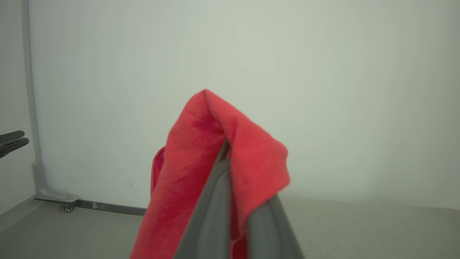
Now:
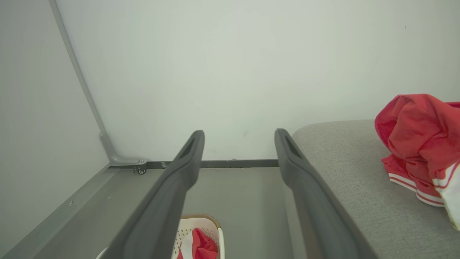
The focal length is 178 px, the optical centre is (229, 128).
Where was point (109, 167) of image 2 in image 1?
[34, 198]
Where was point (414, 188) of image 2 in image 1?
out of view
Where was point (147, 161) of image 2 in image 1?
[77, 199]
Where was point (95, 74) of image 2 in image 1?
[48, 105]
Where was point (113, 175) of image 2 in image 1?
[36, 208]
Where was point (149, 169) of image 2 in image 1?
[76, 207]
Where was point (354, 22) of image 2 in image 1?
[276, 113]
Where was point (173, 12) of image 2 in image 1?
[137, 73]
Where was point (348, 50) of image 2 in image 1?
[271, 132]
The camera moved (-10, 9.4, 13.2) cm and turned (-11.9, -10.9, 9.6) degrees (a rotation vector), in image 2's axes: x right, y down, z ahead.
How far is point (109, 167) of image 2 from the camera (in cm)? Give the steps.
In image 1: (34, 198)
Lens distortion: too large to triangulate
Depth ≈ 97.9 cm
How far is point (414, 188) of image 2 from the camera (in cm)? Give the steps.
In image 1: out of view, so can't triangulate
Depth ≈ 25.8 cm
